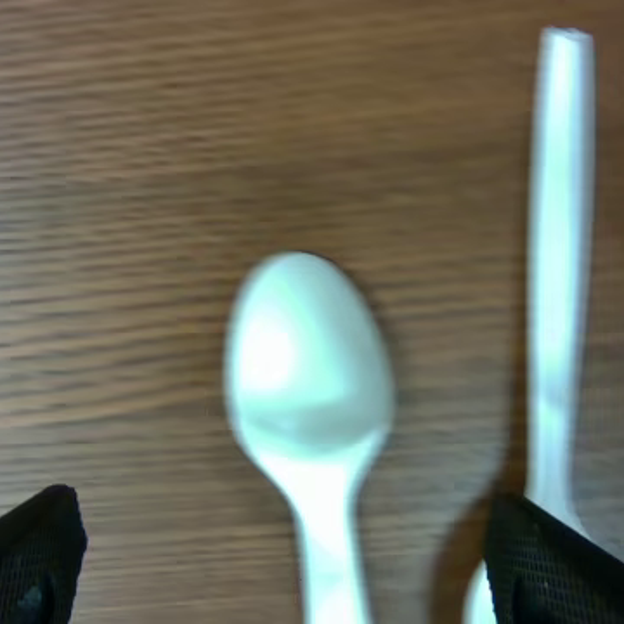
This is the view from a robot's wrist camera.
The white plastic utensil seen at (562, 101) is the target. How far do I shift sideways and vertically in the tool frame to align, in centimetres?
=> Right: 6.1 cm, up: 6.2 cm.
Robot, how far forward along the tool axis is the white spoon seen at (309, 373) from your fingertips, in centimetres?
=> 3.4 cm.
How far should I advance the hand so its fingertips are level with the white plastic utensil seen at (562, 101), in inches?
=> 2.3 in.
